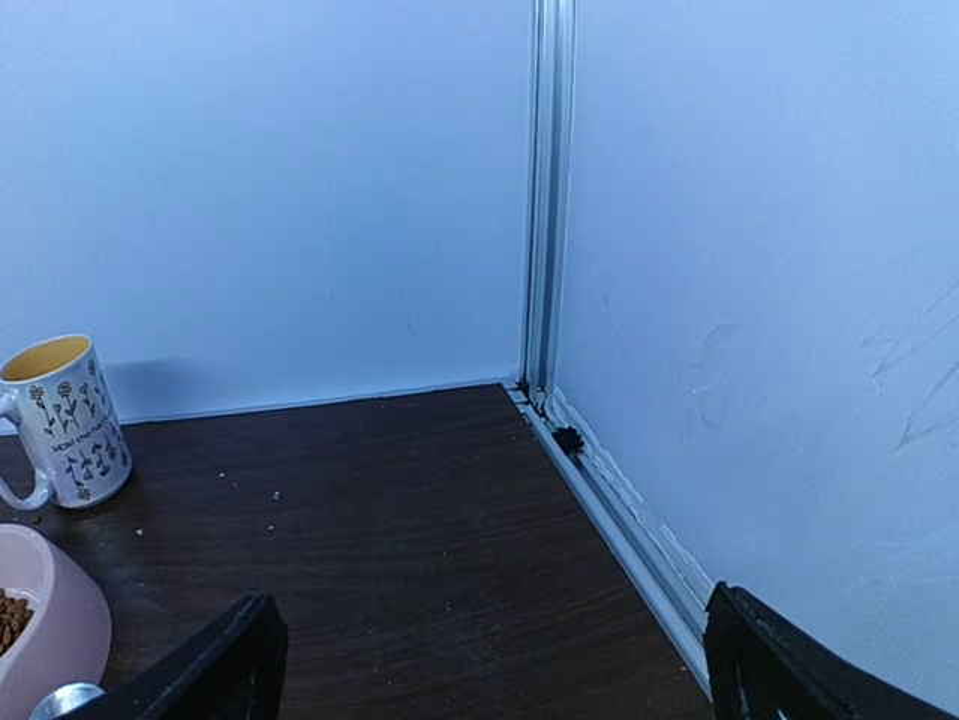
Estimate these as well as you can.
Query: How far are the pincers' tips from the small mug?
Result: 35.3 centimetres
